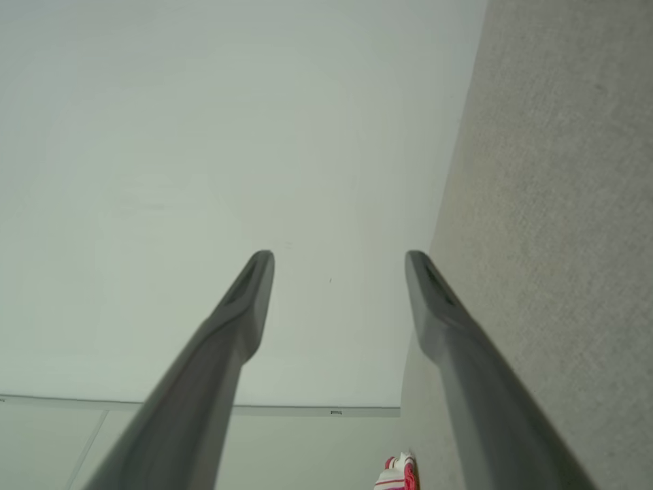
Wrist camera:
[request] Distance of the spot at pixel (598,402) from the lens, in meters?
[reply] 0.161 m
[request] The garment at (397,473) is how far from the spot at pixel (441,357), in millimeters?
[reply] 618 mm
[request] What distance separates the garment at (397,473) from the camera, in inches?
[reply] 22.3 in
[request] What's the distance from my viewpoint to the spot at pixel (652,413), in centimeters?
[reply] 13.2 cm
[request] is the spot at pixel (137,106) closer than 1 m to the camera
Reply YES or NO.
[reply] YES
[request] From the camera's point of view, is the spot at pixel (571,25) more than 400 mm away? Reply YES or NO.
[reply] NO
